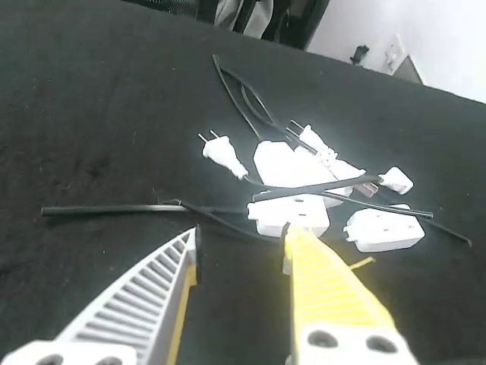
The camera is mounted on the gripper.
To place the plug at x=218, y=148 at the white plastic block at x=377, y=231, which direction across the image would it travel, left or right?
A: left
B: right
B
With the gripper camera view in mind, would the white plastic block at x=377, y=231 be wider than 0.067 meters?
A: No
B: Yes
A
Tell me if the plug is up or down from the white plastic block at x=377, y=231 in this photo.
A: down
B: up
B
